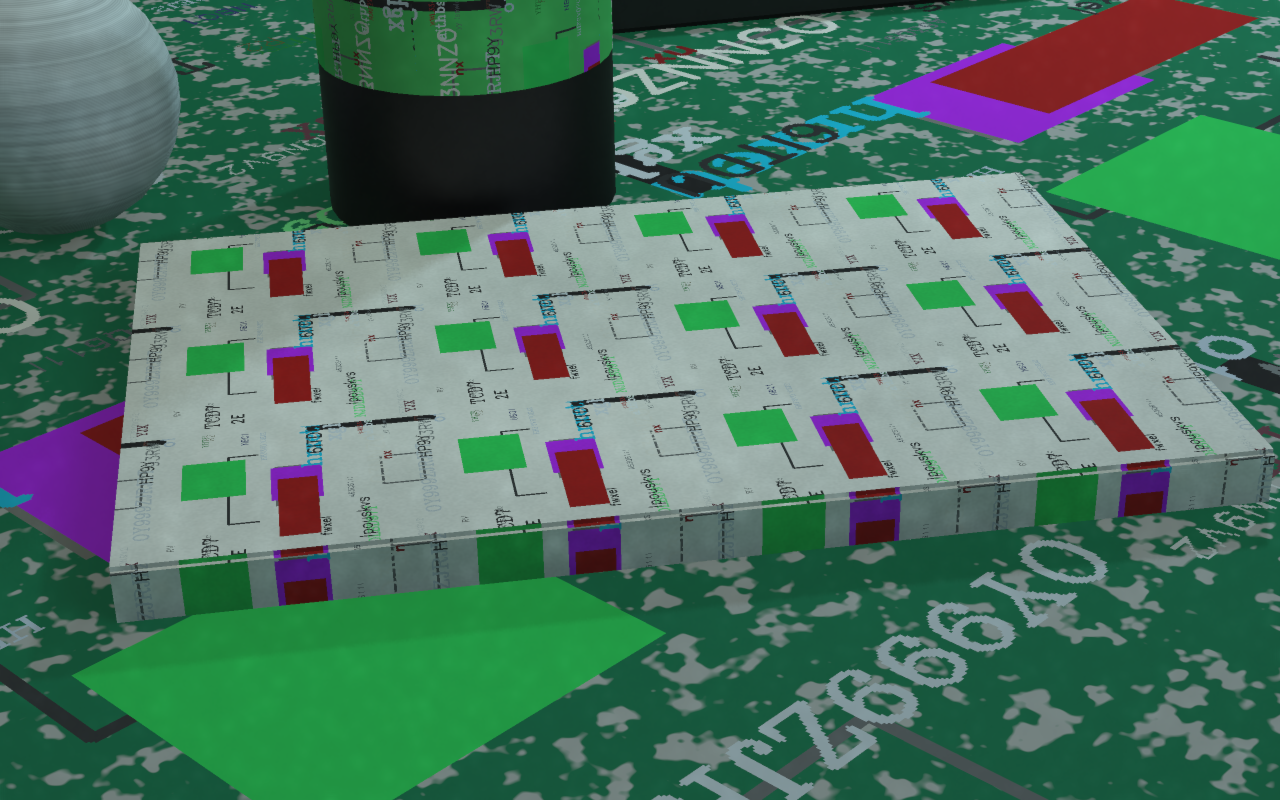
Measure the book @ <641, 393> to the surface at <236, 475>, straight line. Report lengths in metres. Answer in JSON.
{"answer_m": 0.08}

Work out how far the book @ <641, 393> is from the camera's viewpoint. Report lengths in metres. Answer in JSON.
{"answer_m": 0.43}

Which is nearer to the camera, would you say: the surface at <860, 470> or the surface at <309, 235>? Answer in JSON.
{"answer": "surface at <860, 470>"}

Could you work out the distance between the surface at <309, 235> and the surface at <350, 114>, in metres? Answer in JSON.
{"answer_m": 0.04}

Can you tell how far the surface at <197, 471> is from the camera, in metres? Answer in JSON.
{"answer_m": 0.41}

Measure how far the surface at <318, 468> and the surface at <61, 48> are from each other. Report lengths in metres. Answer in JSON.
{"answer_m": 0.16}

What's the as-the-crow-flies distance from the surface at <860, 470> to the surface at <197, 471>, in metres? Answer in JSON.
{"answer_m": 0.13}

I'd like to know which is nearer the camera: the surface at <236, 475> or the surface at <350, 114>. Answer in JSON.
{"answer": "surface at <236, 475>"}

